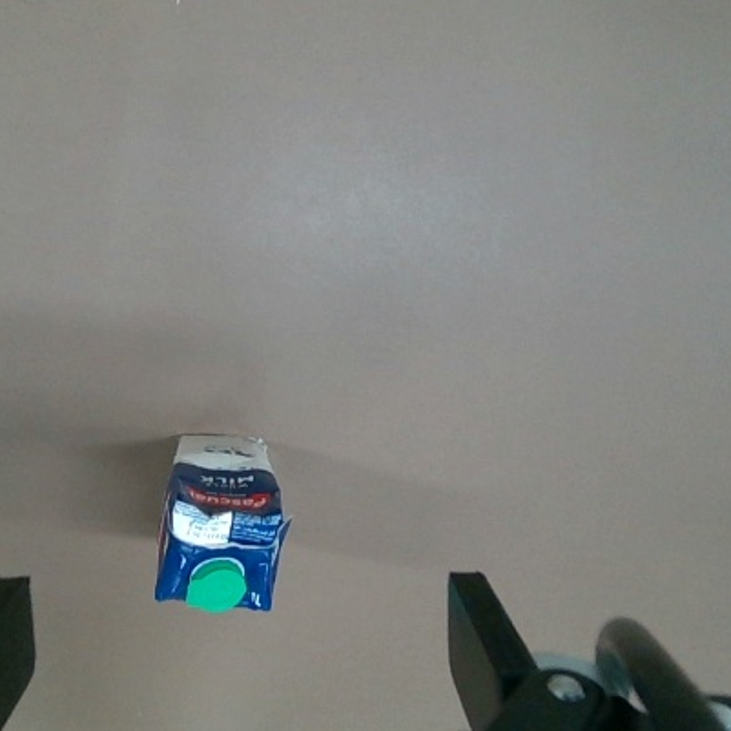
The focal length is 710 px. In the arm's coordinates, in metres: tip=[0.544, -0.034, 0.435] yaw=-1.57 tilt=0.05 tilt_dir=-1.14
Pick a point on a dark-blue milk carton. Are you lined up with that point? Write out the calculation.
Dark-blue milk carton: at (223, 525)
Going straight down, the gripper lands at: (247, 349)
Error right in the image ≈ -0.015 m
Error up in the image ≈ -0.078 m
Image right, in the arm's axes = (cos(yaw), sin(yaw)) = (cos(-1.57), sin(-1.57)) = (0.001, -1.000)
Image up, in the arm's axes = (-sin(yaw), cos(yaw)) = (1.000, 0.001)
Move = error right × image right + error up × image up = -0.015 × (0.001, -1.000) + (-0.078) × (1.000, 0.001) = (-0.078, 0.015) m
Target = tip + move = (0.544, -0.034) + (-0.078, 0.015) = (0.466, -0.019) m
Distance to move = √((-0.078)² + 0.015²) = 0.079 m
Lined up (within 0.02 m)? 0.079 ≥ 0.02, so no
